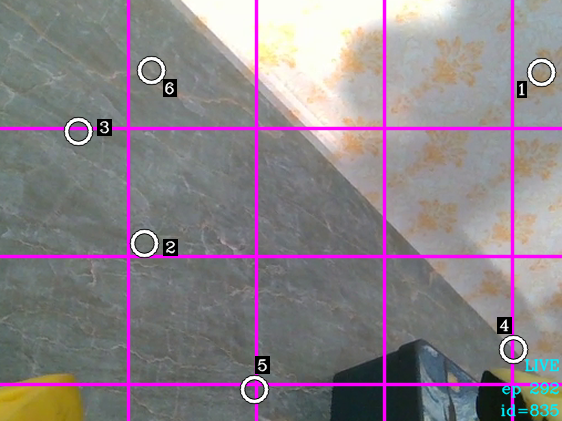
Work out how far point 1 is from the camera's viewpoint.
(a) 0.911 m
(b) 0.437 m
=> b
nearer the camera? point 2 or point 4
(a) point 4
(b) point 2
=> b
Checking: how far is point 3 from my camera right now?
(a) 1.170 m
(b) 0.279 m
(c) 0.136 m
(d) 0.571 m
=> b
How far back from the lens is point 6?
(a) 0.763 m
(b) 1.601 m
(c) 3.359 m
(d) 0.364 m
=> d
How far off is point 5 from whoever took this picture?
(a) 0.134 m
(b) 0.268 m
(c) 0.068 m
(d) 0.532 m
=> b
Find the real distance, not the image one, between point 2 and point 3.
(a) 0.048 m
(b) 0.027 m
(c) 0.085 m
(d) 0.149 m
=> c
